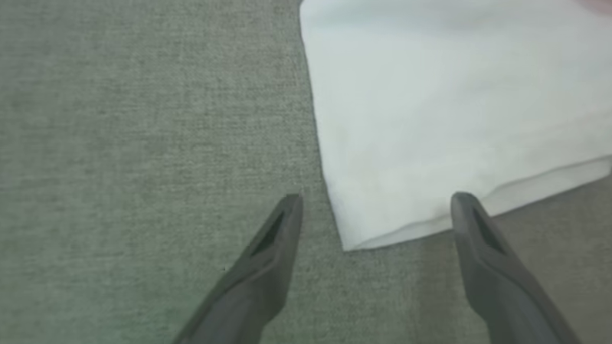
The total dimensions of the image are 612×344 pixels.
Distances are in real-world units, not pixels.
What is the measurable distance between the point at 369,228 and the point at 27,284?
0.086 metres

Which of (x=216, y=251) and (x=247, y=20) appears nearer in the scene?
(x=216, y=251)

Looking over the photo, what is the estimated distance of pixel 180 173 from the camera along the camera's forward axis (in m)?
0.106

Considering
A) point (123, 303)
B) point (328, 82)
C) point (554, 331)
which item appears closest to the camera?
point (554, 331)

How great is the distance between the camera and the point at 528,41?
12.3 cm

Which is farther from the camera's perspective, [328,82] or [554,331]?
[328,82]

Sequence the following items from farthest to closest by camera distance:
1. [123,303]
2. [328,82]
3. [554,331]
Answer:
1. [328,82]
2. [123,303]
3. [554,331]

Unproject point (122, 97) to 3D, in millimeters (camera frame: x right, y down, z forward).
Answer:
(-50, -21, 114)

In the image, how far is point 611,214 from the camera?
10.8 centimetres

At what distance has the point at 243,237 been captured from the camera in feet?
0.336

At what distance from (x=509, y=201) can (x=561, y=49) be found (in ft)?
0.201

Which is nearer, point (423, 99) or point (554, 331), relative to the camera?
point (554, 331)

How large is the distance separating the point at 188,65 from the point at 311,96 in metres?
0.037

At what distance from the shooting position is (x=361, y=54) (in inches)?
4.76

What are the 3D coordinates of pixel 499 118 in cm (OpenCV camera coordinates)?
(6.4, -1.8, 11.4)

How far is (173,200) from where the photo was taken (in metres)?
0.104

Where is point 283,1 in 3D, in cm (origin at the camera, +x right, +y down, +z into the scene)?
(-0.7, -5.7, 13.1)

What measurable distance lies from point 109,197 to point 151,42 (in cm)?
4.9

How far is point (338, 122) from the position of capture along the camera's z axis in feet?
0.374

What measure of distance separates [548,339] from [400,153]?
67mm

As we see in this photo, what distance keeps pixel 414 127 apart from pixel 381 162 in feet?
0.052

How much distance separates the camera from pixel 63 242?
101 millimetres

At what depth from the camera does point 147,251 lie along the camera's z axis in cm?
10.0
